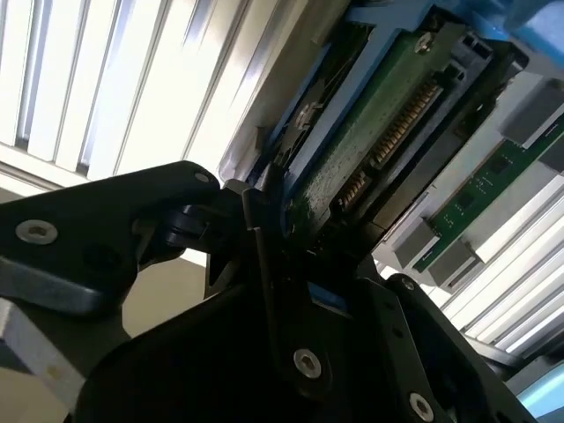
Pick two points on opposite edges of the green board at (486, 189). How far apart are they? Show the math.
Physical size ≈ 2.1 cm
Opposite edges: (472, 175), (495, 198)
Apparent size = √((495 - 472)² + (198 - 175)²) = 33 px
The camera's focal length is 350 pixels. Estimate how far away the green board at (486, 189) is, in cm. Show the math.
Depth = focal length · physical size / apparent size = 350 · 2.1 / 33 = 22.3 cm
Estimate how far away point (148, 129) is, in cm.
23.3
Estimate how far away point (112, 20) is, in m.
0.199
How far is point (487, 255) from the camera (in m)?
0.280
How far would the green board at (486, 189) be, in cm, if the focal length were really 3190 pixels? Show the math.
Depth = focal length · physical size / apparent size = 3190 · 2.1 / 33 = 203.0 cm
